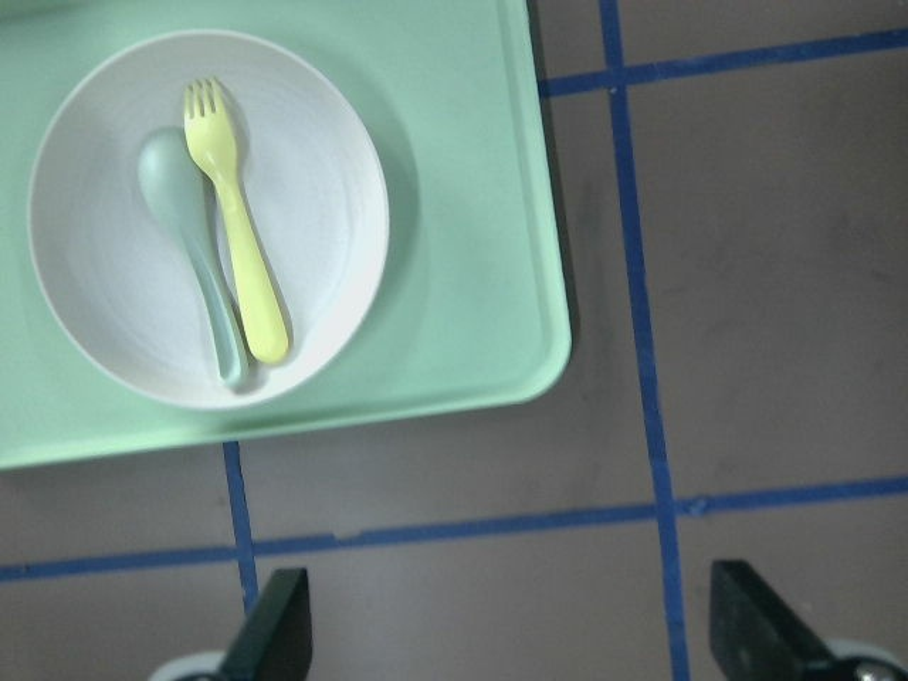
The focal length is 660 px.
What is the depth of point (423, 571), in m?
0.38
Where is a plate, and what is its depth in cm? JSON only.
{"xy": [118, 283], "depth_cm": 37.3}
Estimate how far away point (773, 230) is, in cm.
35.7
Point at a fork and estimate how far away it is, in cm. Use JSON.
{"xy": [206, 121], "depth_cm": 35.8}
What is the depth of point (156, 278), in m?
0.38
